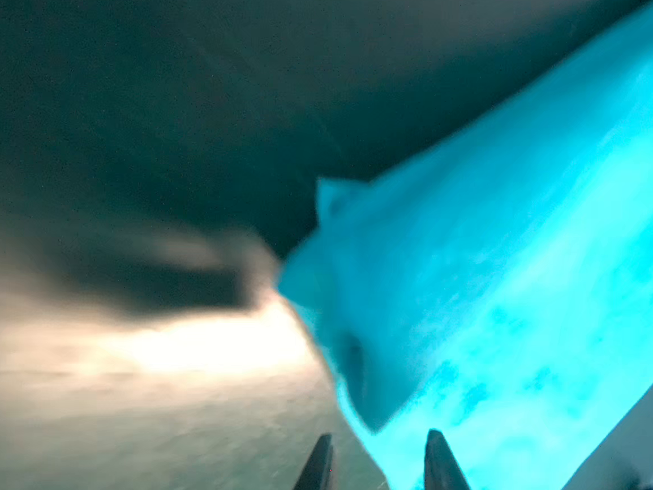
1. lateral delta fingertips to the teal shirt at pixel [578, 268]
Best guess: 76 millimetres right.
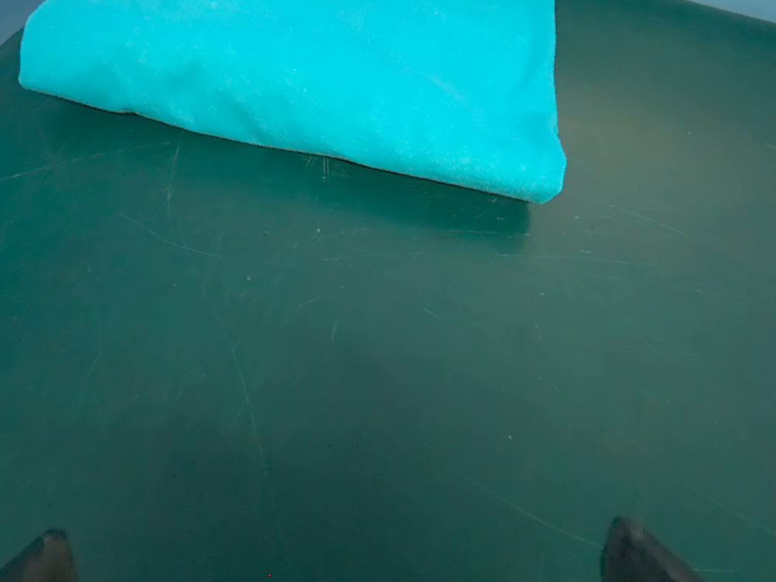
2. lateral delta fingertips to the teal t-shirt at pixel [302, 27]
Best guess: 14 millimetres left.
